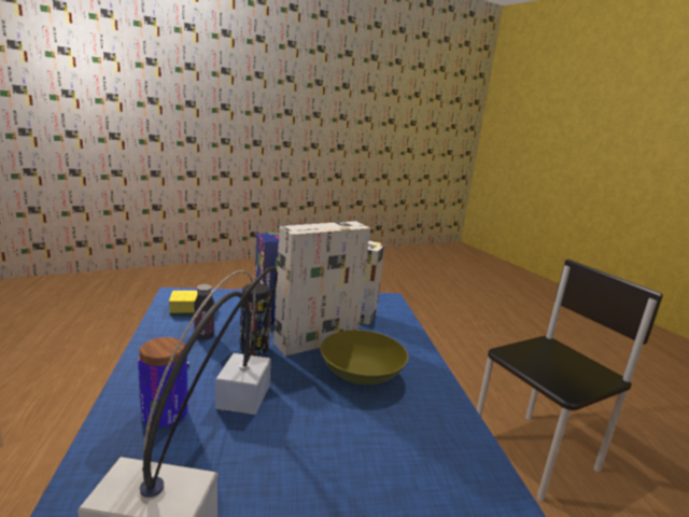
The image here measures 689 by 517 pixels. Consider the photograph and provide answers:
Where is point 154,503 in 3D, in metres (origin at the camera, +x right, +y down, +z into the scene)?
(-0.200, 0.259, 0.493)

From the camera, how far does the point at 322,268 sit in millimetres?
965

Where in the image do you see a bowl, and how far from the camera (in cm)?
(363, 355), 99.7 cm

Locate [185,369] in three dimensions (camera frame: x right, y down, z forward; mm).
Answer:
(-254, 179, 747)

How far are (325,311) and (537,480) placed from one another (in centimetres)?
150.3

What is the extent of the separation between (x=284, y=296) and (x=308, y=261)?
3.54 inches

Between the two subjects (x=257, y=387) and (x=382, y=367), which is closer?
(x=257, y=387)

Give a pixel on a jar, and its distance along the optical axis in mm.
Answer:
(152, 376), 712 mm

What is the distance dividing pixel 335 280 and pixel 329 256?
59mm

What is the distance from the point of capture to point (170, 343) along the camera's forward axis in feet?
2.459

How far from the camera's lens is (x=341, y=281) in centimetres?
100.4

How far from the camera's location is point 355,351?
3.284ft

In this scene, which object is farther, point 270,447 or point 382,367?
point 382,367

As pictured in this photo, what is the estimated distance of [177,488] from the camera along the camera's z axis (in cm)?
51.4

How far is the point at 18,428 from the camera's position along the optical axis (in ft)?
6.468

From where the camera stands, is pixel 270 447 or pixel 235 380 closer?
pixel 270 447

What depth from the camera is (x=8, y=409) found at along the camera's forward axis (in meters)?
2.071

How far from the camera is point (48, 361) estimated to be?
8.017 ft

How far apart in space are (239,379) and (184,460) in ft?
0.483

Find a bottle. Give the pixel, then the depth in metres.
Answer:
[200,297], 0.991 metres
